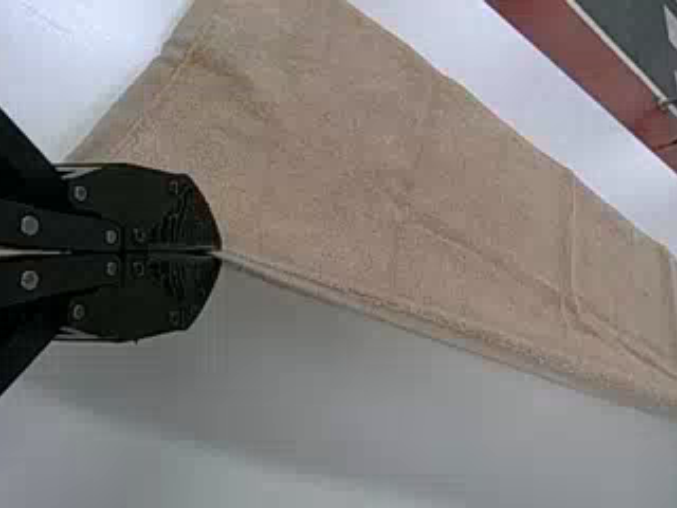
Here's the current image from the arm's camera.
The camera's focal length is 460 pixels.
Prompt: How much is the distance from the spot at (356, 382) to the spot at (369, 187)? In cm, please.
Response: 14 cm.

Prompt: Measure the towel seen at (348, 159) to the spot at (227, 460), straight line. In cm, please.
Response: 20 cm.

Prompt: Please determine how far apart the spot at (225, 233) and the spot at (474, 274) are. In cm, please.
Response: 20 cm.

Prompt: Tell me the distance from the viewpoint to the towel seen at (348, 159). In cm, please.
Response: 33 cm.

Prompt: From the spot at (650, 147), how far is the spot at (276, 398)? In cm, please.
Response: 321 cm.

Prompt: What is the distance between the camera and the spot at (474, 274)? In cm, please.
Response: 36 cm.

